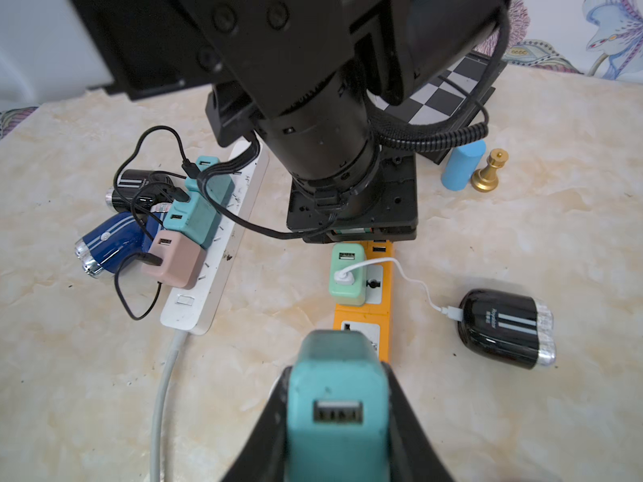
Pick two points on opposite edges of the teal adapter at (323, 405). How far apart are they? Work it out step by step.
Real size ≈ 2.6 cm
Opposite edges: (286, 406), (388, 405)
Size in the image = √((388 − 286)² + (406 − 405)²) = 102 px
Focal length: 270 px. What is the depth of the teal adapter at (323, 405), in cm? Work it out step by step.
Depth = focal length × real size / size in the image = 270 × 2.6 / 102 = 6.9 cm
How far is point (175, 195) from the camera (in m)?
0.269
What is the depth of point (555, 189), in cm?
31.5
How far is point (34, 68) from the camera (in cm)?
5.3
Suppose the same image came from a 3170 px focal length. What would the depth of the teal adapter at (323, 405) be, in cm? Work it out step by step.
Depth = focal length × real size / size in the image = 3170 × 2.6 / 102 = 80.8 cm
